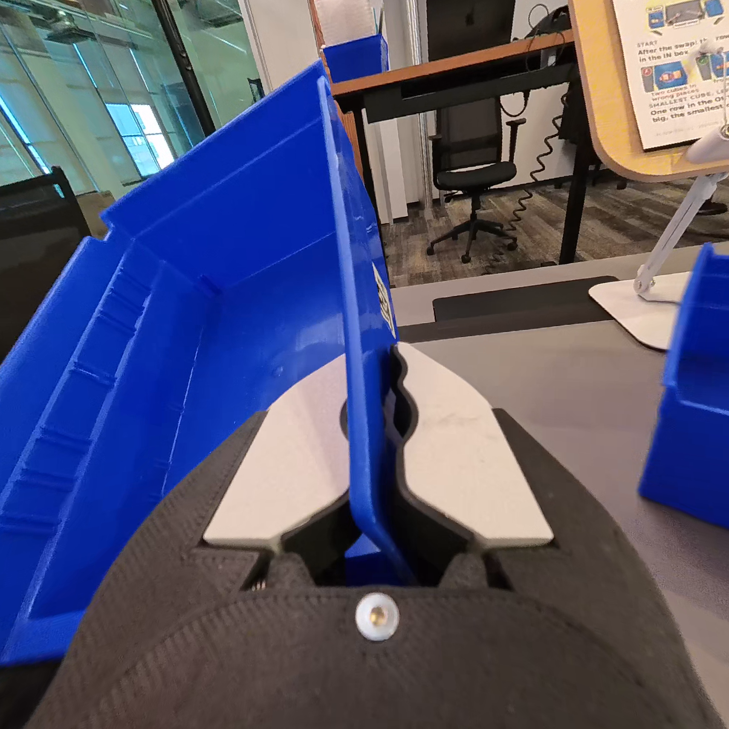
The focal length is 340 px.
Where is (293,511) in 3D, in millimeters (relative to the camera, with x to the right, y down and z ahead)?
(-14, 29, 67)

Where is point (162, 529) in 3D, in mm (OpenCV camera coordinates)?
(-37, 31, 65)

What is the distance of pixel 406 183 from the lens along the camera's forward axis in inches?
158.63

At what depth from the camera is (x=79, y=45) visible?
486.6cm

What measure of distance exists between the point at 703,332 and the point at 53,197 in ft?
3.825

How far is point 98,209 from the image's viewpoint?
16.700 feet

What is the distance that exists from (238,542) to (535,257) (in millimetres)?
2752

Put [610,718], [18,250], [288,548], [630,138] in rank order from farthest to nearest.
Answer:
[18,250], [630,138], [288,548], [610,718]

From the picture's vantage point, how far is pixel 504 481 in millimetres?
71

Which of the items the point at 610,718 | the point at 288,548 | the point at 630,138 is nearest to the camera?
the point at 610,718

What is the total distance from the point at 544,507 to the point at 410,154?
443.4cm

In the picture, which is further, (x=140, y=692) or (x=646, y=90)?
(x=646, y=90)

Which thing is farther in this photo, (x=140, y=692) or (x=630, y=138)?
(x=630, y=138)

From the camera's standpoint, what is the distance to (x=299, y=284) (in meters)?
0.286

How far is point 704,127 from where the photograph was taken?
267mm

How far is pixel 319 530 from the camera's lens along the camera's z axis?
6.6cm

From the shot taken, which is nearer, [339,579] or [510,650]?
[510,650]

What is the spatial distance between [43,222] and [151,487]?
939 millimetres

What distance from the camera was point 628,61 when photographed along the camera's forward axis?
29.1 centimetres

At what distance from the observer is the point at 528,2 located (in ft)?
10.469

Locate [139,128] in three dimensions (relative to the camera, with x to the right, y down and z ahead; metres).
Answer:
(-3.238, -3.401, 5.296)

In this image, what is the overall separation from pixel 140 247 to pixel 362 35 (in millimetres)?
1408

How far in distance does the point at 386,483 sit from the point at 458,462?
0.79 inches
